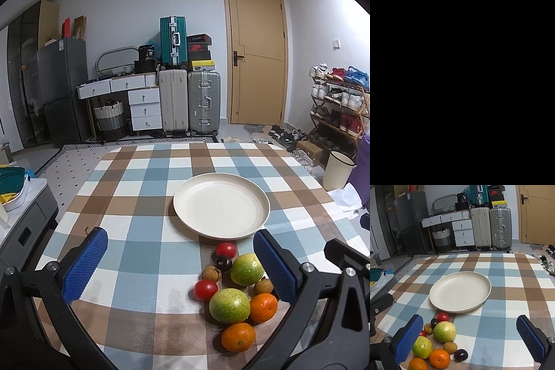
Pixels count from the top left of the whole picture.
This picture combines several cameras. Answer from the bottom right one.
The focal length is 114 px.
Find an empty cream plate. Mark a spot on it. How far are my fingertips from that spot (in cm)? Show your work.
Where the fingertips would meet: at (470, 316), depth ≈ 12.9 cm
Empty cream plate: at (460, 291), depth ≈ 38.5 cm
Ahead = object depth - fingertip depth = 38.5 - 12.9 = 25.6 cm
Right of the fingertips ≈ -3.3 cm
Down from the fingertips ≈ -1.3 cm
Total distance = sqrt(ahead^2 + right^2 + down^2) = sqrt(25.6^2 + (-3.3)^2 + (-1.3)^2) = 25.8 cm
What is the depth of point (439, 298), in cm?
36.3
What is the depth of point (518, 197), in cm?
178.9
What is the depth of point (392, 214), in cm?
206.4
